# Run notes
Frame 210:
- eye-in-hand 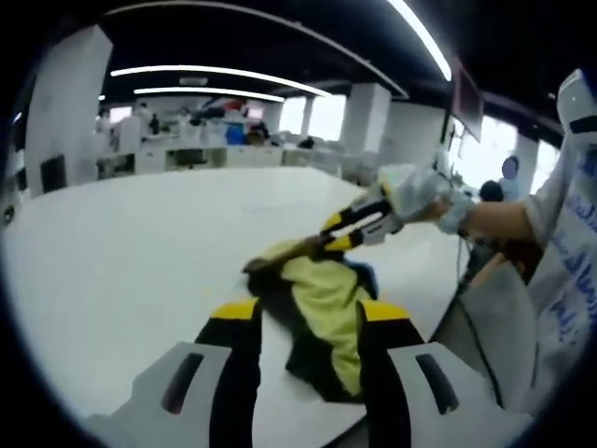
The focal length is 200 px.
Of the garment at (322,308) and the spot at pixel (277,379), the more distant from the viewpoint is the garment at (322,308).
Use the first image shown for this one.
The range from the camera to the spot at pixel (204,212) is 0.53 m.
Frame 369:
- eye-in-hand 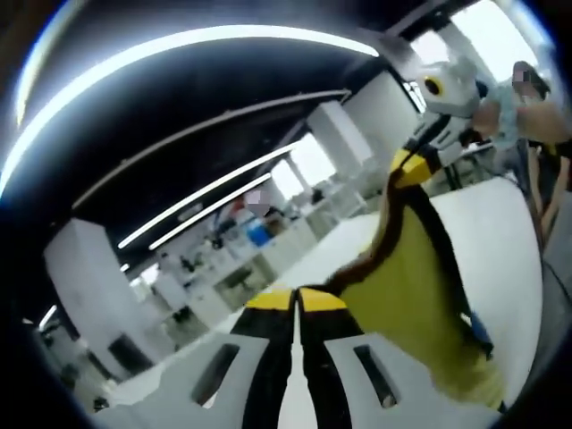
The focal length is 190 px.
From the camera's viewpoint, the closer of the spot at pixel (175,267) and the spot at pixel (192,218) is the spot at pixel (175,267).
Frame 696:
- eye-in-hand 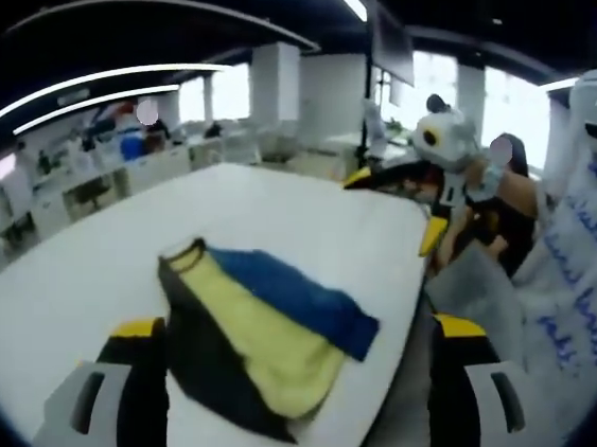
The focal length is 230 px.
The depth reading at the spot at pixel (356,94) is 4.15 m.
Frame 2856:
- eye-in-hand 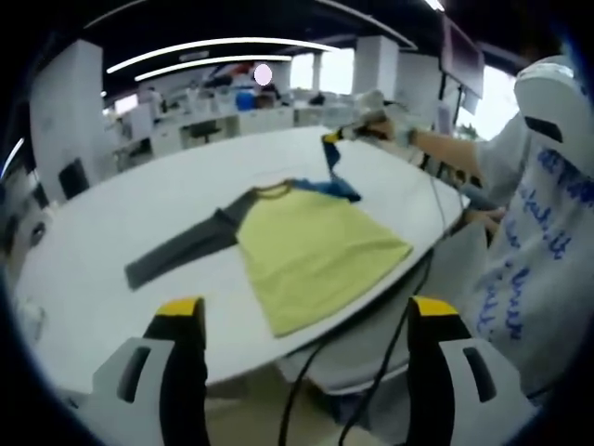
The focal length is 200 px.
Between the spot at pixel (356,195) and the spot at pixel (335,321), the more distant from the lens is the spot at pixel (356,195).
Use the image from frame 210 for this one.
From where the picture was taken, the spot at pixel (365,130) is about 4.02 m away.
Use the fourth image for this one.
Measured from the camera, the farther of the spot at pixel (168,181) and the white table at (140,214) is the spot at pixel (168,181).
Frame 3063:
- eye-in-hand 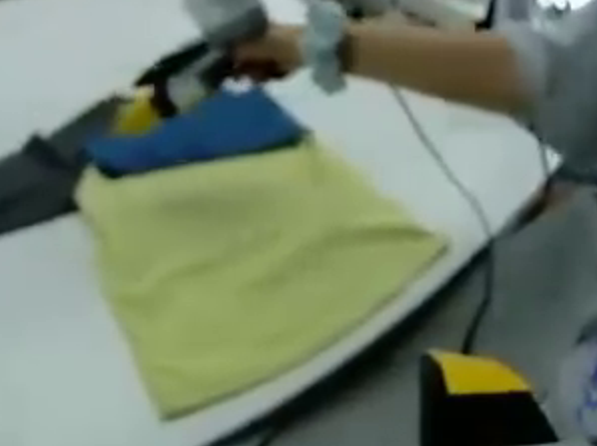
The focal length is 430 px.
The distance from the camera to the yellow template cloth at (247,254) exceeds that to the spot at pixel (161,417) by 0.14 m.
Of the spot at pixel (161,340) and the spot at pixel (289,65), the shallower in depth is the spot at pixel (161,340).
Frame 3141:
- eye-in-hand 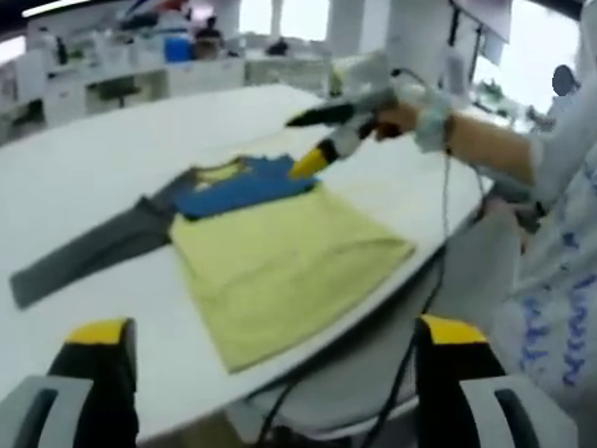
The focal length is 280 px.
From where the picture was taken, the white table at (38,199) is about 0.44 m away.
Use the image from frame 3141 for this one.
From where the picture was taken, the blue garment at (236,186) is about 0.56 m away.
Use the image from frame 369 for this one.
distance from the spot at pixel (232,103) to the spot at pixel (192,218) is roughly 4.36 m
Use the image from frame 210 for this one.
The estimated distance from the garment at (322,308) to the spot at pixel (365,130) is 4.50 m.
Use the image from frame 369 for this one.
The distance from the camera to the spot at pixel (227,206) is 6.54 m.
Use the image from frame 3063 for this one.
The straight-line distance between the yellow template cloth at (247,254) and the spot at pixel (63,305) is 0.18 m.
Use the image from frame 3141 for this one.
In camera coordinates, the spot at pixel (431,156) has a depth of 0.85 m.
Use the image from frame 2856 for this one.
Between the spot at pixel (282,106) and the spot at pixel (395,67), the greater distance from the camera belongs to the spot at pixel (395,67).
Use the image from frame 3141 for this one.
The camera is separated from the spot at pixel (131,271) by 0.36 m.
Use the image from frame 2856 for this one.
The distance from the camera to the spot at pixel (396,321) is 0.30 m.
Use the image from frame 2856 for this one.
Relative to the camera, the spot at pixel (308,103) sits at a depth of 2.78 m.
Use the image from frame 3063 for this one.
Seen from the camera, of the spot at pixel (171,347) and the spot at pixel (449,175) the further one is the spot at pixel (449,175).
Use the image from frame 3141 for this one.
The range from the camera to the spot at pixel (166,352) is 0.28 m.
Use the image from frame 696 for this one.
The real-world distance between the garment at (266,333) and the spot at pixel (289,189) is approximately 0.65 m.
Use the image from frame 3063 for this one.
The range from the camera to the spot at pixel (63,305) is 0.32 m.
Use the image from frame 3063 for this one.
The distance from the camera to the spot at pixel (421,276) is 0.46 m.
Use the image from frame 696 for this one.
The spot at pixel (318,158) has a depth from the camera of 4.78 m.
